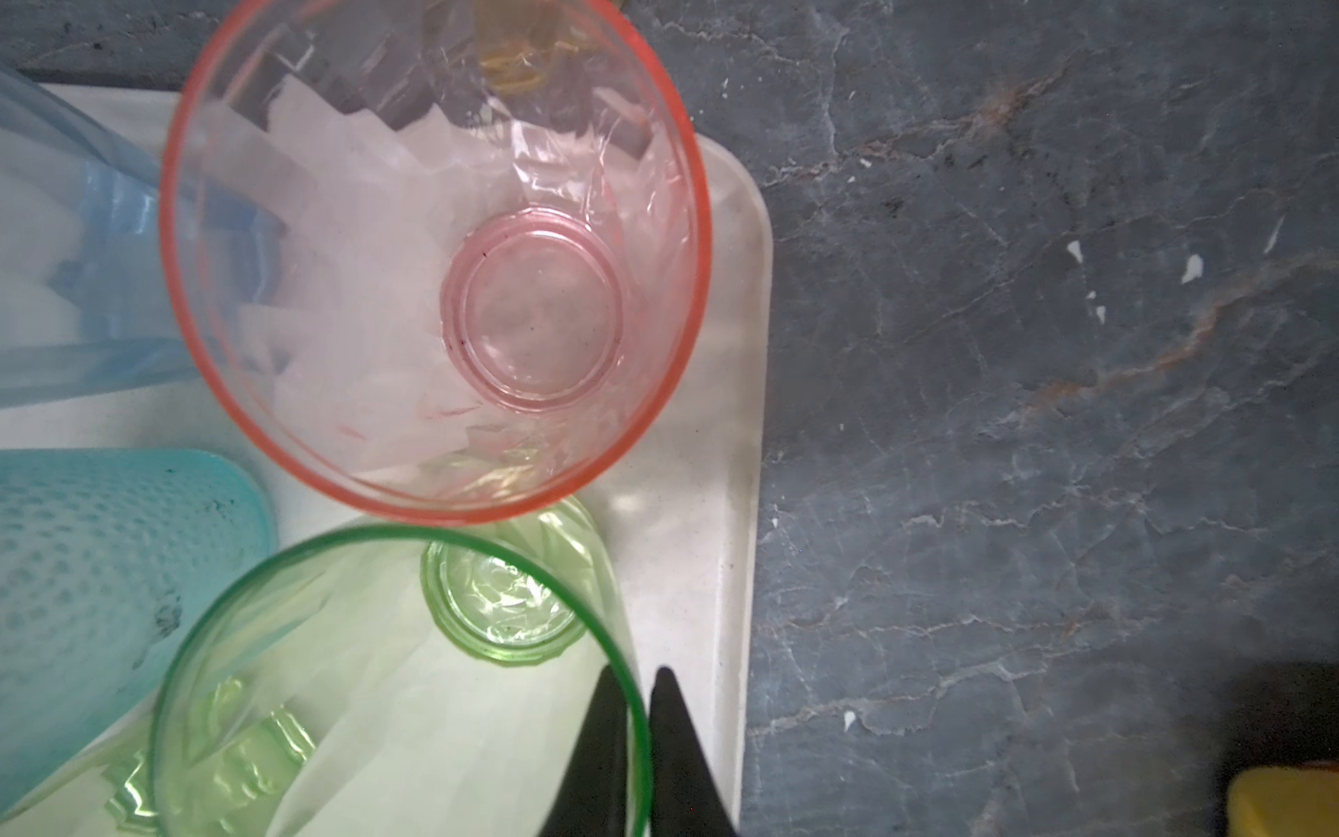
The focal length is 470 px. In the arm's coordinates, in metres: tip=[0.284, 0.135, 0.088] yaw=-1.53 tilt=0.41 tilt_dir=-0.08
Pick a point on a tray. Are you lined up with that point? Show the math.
Tray: at (671, 503)
Where the gripper would land: (648, 687)
Error right in the picture: about 0.013 m
Error up in the picture: about 0.016 m
Picture right, in the arm's axes = (cos(yaw), sin(yaw)) = (cos(-1.53), sin(-1.53)) = (0.041, -0.999)
Picture up, in the arm's axes = (-sin(yaw), cos(yaw)) = (0.999, 0.041)
Move = error right * picture right + error up * picture up = 0.013 * (0.041, -0.999) + 0.016 * (0.999, 0.041) = (0.017, -0.012) m
New position = tip + move = (0.284, 0.135) + (0.017, -0.012) = (0.301, 0.123) m
Length of the move = sqrt(0.017^2 + (-0.012)^2) = 0.021 m
Lined up (within 0.02 m)? 0.021 >= 0.02, so no
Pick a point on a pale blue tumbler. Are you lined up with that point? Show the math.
Pale blue tumbler: at (132, 533)
Where the gripper would land: (648, 687)
Error right in the picture: about -0.126 m
Error up in the picture: about 0.022 m
Picture right, in the arm's axes = (cos(yaw), sin(yaw)) = (cos(-1.53), sin(-1.53)) = (0.041, -0.999)
Picture up, in the arm's axes = (-sin(yaw), cos(yaw)) = (0.999, 0.041)
Move = error right * picture right + error up * picture up = -0.126 * (0.041, -0.999) + 0.022 * (0.999, 0.041) = (0.017, 0.127) m
New position = tip + move = (0.284, 0.135) + (0.017, 0.127) = (0.301, 0.262) m
Length of the move = sqrt(0.017^2 + 0.127^2) = 0.128 m
Lined up (within 0.02 m)? 0.128 >= 0.02, so no
